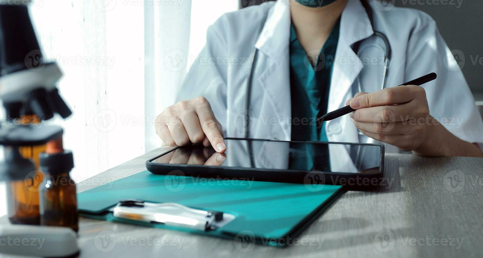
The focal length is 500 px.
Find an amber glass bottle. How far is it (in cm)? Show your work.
Position in the image: (58, 188)
Endpoints: (54, 141), (61, 225)
Apparent size = √((61 − 54)² + (225 − 141)²) = 84 px
Real size ≈ 6.4 cm
Distance from the camera = focal length × real size / apparent size = 500 × 6.4 / 84 = 38.1 cm
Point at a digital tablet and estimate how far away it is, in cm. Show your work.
Position in the image: (277, 161)
Endpoints: (147, 161), (383, 163)
Apparent size = √((383 − 147)² + (163 − 161)²) = 236 px
Real size ≈ 27.0 cm
Distance from the camera = focal length × real size / apparent size = 500 × 27.0 / 236 = 57.2 cm
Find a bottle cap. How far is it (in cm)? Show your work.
Position in the image: (57, 162)
Endpoints: (40, 162), (73, 160)
Apparent size = √((73 − 40)² + (162 − 160)²) = 33 px
Real size ≈ 2.5 cm
Distance from the camera = focal length × real size / apparent size = 500 × 2.5 / 33 = 37.9 cm
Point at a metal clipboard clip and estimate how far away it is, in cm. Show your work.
Position in the image: (171, 214)
Endpoints: (112, 208), (233, 219)
Apparent size = √((233 − 112)² + (219 − 208)²) = 121 px
Real size ≈ 10.1 cm
Distance from the camera = focal length × real size / apparent size = 500 × 10.1 / 121 = 41.7 cm
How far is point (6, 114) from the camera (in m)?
0.356
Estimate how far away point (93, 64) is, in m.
0.884
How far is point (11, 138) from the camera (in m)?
0.346
